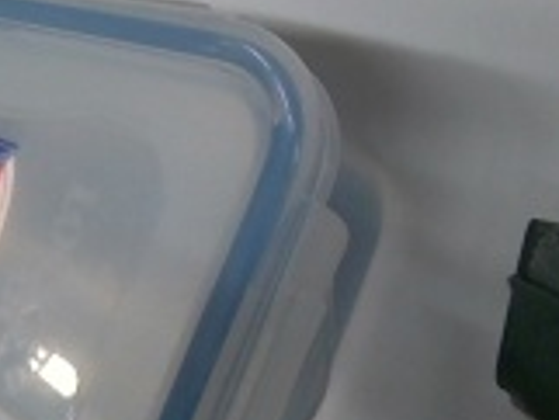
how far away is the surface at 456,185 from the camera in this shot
14.2 centimetres

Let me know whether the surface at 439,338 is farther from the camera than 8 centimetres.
yes

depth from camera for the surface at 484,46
14.6 centimetres

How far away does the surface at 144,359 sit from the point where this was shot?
10.1 centimetres

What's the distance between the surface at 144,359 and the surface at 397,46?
8.4 centimetres

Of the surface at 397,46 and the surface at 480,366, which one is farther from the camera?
the surface at 397,46

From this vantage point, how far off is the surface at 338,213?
15.0 centimetres

